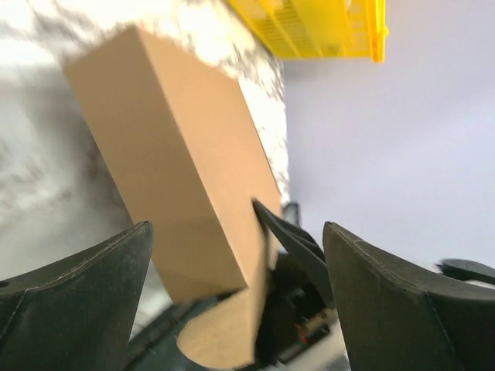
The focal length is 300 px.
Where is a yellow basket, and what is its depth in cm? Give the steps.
Pixel: (298, 28)
Edges: (253, 31), (387, 31)
Apparent span = 387 - 253 = 134 px
True span ≈ 24.3 cm
Depth = focal length * true span / apparent span = 300 * 24.3 / 134 = 54.4 cm
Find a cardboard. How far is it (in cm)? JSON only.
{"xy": [168, 119], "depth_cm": 19.3}
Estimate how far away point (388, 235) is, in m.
0.837
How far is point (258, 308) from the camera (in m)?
0.259
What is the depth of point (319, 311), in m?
0.267
